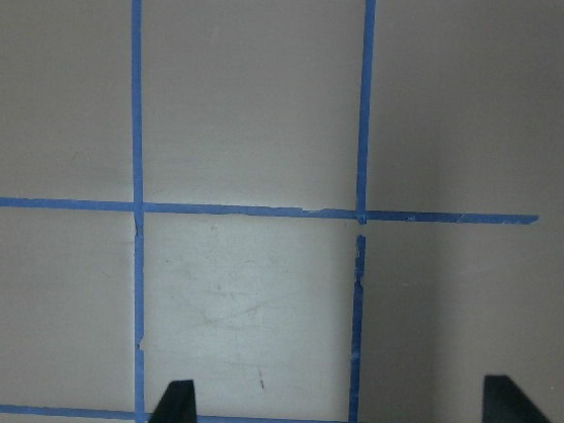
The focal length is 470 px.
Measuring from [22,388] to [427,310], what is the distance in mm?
465

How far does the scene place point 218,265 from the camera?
0.513 m

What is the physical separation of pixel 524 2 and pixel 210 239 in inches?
15.92

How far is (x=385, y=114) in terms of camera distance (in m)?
0.486

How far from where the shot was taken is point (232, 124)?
498mm

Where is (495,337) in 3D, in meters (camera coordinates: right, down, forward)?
(0.232, 0.137, 0.499)

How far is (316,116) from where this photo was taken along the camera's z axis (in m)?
0.491

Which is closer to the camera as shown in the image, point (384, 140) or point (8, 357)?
point (384, 140)

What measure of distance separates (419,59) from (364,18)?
7.0cm

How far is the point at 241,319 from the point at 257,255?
0.074 m

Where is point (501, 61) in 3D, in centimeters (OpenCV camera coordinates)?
(22.4, -15.4, 47.3)

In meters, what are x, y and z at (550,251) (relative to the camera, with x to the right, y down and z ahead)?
(0.284, 0.042, 0.487)

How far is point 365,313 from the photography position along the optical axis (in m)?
0.507

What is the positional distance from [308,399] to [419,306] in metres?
0.162

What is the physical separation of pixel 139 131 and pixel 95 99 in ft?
0.184

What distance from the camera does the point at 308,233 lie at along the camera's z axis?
0.503 metres

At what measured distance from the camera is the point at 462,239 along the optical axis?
1.615 ft

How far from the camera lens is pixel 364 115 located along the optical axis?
0.488 m

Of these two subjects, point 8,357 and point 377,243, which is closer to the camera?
point 377,243

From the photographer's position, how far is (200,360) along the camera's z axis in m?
0.525
